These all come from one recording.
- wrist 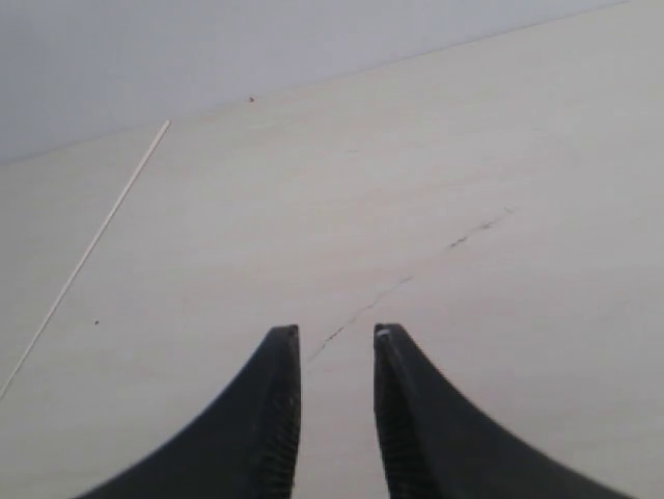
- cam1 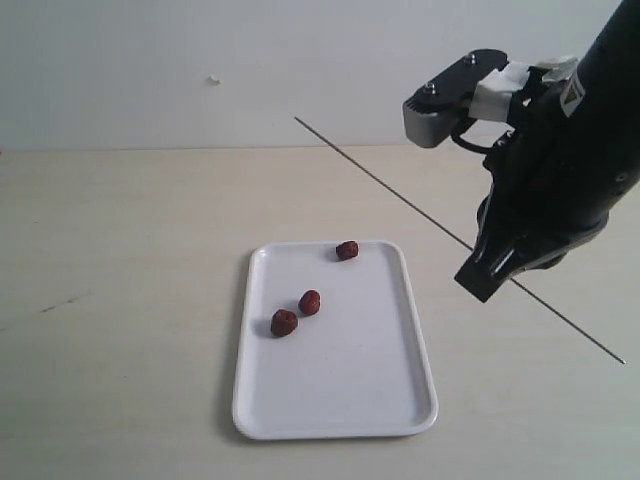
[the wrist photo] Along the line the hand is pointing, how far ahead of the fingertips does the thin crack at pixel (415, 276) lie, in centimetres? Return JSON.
{"result_cm": 22}
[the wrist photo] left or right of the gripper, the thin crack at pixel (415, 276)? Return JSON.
{"result": "right"}
